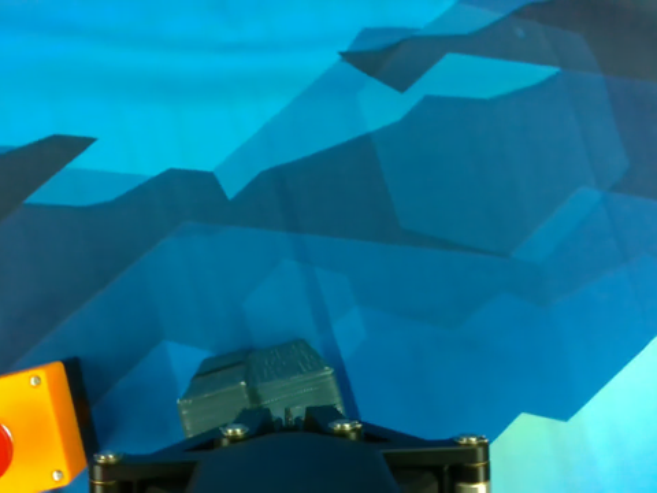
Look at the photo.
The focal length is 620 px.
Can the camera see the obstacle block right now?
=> Yes.
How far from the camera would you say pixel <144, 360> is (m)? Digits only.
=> 0.438
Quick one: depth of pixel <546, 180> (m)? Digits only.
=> 0.458
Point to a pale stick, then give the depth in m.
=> Not in the image.
